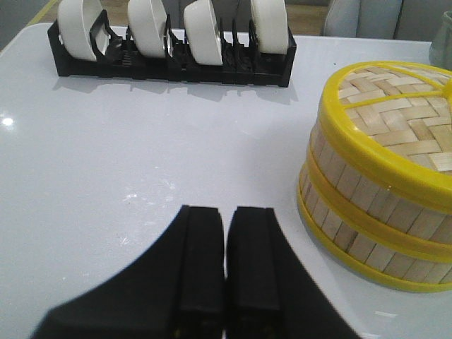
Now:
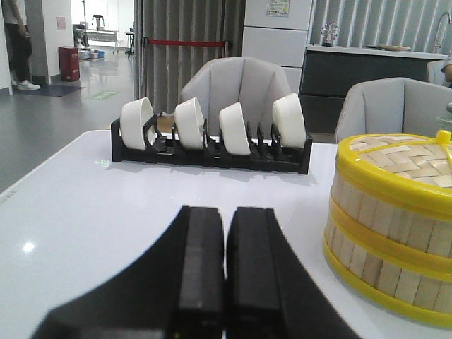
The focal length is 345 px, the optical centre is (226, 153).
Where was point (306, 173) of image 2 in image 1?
[286, 85]
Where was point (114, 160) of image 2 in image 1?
[60, 75]
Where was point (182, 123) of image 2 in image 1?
[137, 27]
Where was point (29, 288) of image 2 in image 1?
out of view
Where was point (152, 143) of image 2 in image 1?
[104, 50]
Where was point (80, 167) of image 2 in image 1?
[20, 86]
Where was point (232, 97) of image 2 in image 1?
out of view
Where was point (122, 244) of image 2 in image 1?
[75, 202]
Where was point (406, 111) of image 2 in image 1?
out of view
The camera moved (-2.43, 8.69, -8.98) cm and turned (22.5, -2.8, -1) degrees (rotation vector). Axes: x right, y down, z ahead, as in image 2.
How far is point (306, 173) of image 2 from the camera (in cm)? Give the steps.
In image 1: (286, 85)
Lens distortion: small
Corrected for the turn = (286, 85) rotated by (-22.5, 2.8, 1) degrees = (304, 224)
Disparity in y = 224 − 173 = 51 px
Pixels from centre = 224 − 153 = 71 px
Depth = (focal length × move down − pixels from centre × move ahead) / disparity = (345 × 8.69 − 71 × (-8.98)) / 51 = (2998.05 − (-637.58)) / 51 = 3635.63 / 51 = 71.3 cm
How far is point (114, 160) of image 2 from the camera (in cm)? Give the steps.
In image 1: (60, 75)
Lens distortion: small
Corrected for the turn = (60, 75) rotated by (-22.5, 2.8, 1) degrees = (82, 210)
Disparity in y = 210 − 160 = 50 px
Pixels from centre = 210 − 153 = 57 px
Depth = (focal length × move down − pixels from centre × move ahead) / disparity = (345 × 8.69 − 57 × (-8.98)) / 50 = (2998.05 − (-511.86)) / 50 = 3509.91 / 50 = 70.2 cm
